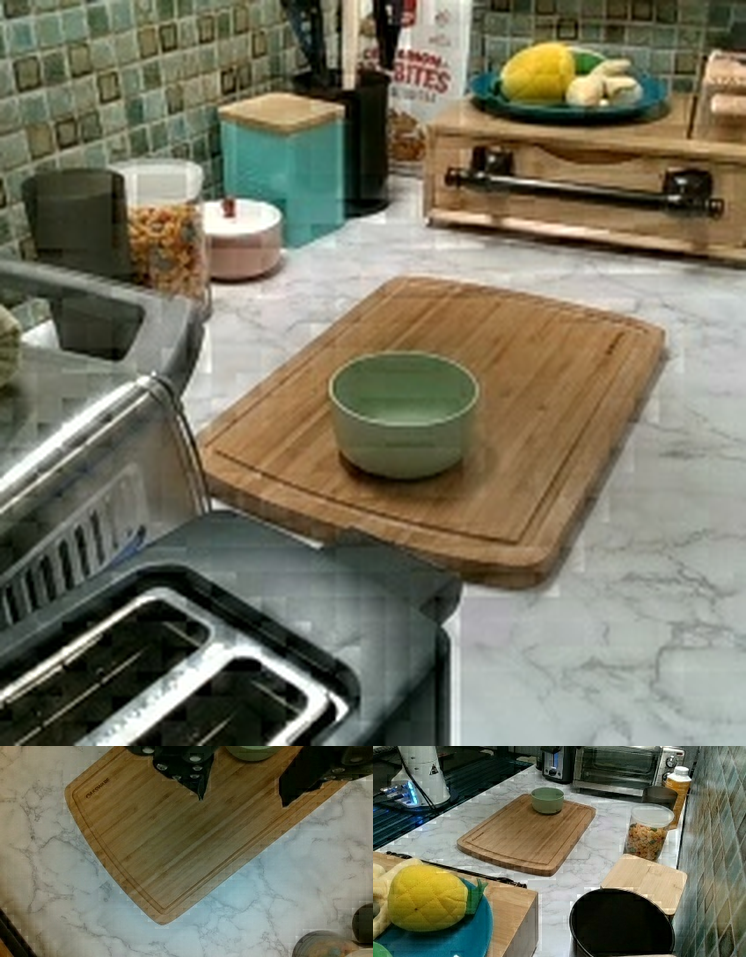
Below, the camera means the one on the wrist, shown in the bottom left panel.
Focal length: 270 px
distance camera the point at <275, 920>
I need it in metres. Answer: around 0.425 metres
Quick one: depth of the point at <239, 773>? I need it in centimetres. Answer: around 44.2 centimetres
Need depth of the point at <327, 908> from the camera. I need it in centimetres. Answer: around 42.0 centimetres
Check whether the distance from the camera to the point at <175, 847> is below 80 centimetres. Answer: yep
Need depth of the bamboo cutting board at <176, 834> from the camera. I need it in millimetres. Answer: around 443 millimetres
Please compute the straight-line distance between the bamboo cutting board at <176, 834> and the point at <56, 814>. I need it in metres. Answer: around 0.220 metres
